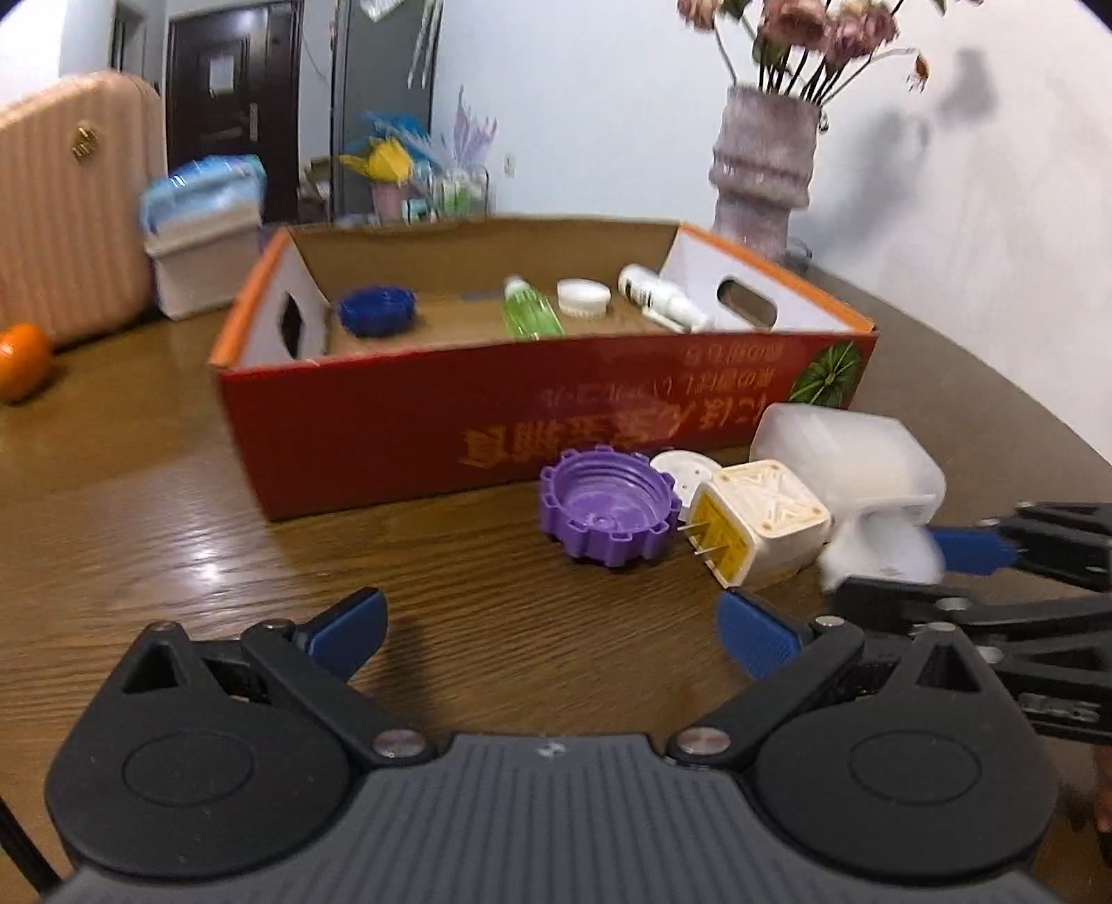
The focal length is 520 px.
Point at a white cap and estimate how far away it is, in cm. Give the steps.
Pixel: (577, 296)
Endpoints: (557, 294), (609, 302)
Apparent size = sqrt((609 - 557)**2 + (302 - 294)**2) = 53 px
Actual size ~ 3.9 cm
Distance = focal length * actual size / apparent size = 520 * 3.9 / 53 = 38.3 cm
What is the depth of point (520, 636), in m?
0.162
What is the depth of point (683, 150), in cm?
92.9
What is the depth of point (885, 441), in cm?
21.0
